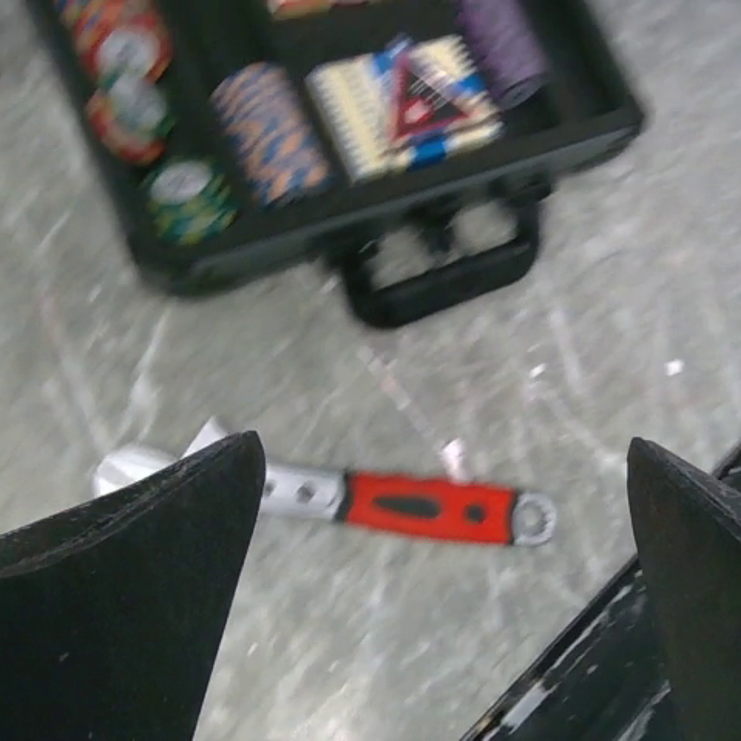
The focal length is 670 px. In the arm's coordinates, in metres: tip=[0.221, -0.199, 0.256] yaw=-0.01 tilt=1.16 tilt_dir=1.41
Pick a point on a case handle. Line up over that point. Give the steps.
Case handle: pixel (459, 281)
Going straight down, the gripper lands at: (320, 507)
Offset right in the image ≈ 0.072 m
Offset up in the image ≈ 0.135 m
Image right, in the arm's axes = (cos(yaw), sin(yaw)) = (cos(-0.01), sin(-0.01)) = (1.000, -0.010)
Image up, in the arm's axes = (-sin(yaw), cos(yaw)) = (0.010, 1.000)
Move = offset right * image right + offset up * image up = 0.072 * (1.000, -0.010) + 0.135 * (0.010, 1.000) = (0.073, 0.134) m
Goal = tip + move = (0.221, -0.199) + (0.073, 0.134) = (0.294, -0.065) m
Distance to move = sqrt(0.073^2 + 0.134^2) = 0.153 m
Lined up already (within 0.02 m)? 0.153 >= 0.02, so no
